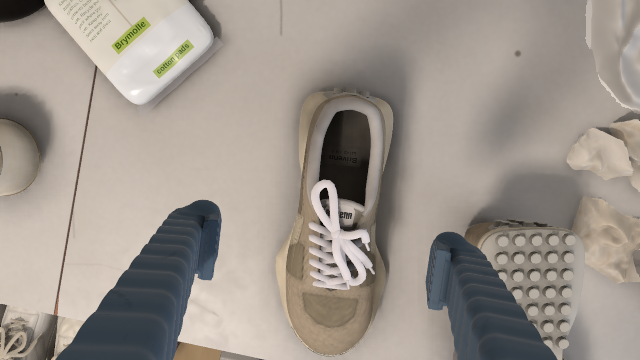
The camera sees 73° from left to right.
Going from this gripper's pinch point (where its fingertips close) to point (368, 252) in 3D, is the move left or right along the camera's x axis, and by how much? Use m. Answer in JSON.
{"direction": "right", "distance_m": 0.043}

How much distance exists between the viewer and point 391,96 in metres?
0.465

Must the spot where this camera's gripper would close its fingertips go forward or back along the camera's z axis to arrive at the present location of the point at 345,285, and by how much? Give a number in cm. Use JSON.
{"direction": "forward", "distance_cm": 11.5}

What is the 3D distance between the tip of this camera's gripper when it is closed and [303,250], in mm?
110

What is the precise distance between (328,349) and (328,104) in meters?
0.245

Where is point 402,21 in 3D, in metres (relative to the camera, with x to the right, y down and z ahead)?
(0.087, -0.168, 0.458)

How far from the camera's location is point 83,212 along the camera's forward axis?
47.9 cm

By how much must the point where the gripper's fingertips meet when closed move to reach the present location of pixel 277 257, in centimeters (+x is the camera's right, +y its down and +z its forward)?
(-4.8, 3.4, 16.6)

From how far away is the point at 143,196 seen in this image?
477 mm

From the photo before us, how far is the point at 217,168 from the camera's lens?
47.3 centimetres

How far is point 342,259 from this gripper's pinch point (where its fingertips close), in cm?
8.9

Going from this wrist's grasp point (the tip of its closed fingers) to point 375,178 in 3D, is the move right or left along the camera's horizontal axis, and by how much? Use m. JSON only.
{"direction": "right", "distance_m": 0.047}

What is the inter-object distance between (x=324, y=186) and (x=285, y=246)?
121 millimetres

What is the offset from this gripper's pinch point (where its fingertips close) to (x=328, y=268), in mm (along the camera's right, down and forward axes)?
(5, 34, 104)

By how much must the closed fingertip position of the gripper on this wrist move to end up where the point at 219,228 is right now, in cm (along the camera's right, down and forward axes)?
(-7.0, -1.6, -0.8)

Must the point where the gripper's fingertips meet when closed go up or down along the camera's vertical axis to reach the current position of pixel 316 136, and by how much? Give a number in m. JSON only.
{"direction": "up", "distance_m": 0.087}

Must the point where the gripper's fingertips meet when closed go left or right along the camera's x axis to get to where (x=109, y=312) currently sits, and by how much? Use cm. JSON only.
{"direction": "left", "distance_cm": 6.3}

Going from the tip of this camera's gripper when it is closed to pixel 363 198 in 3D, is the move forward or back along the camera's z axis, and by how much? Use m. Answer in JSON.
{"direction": "forward", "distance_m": 0.149}

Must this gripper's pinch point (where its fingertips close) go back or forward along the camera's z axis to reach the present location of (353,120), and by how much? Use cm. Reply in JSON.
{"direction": "forward", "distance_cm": 14.0}

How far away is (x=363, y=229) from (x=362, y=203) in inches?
2.75
